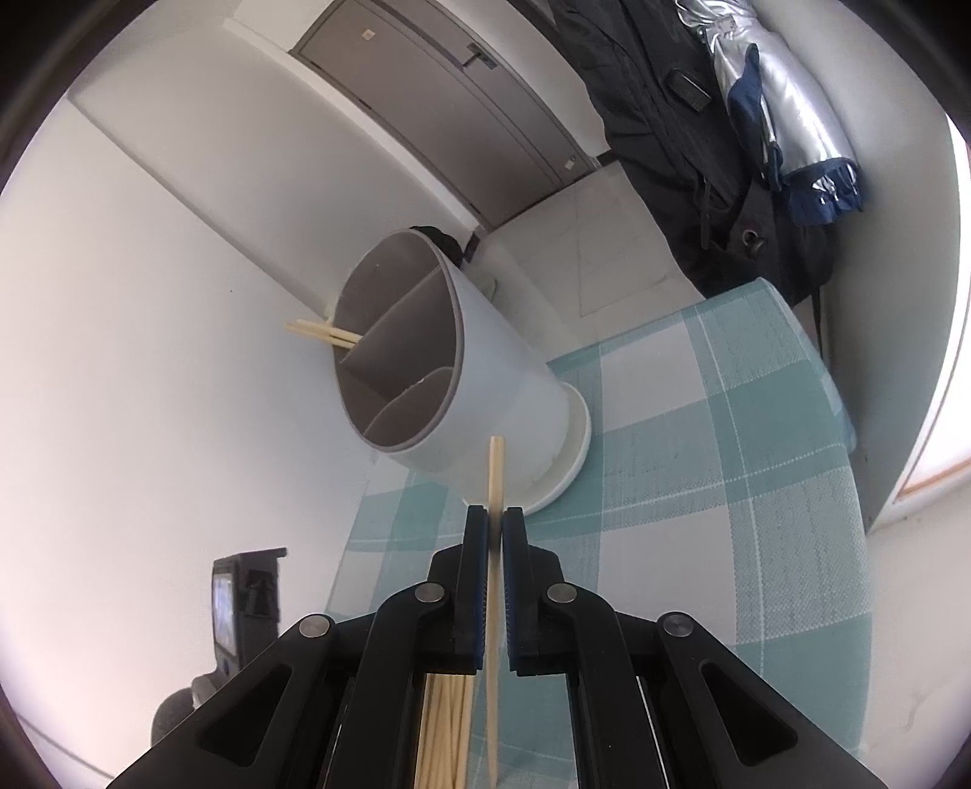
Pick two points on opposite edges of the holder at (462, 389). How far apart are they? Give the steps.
Real size ~ 10.6 cm
Edge pixels: (372, 448), (516, 330)
Apparent size = sqrt((516 - 372)**2 + (448 - 330)**2) = 186 px
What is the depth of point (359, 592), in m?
0.32
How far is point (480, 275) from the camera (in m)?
1.65
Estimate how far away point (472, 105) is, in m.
1.60
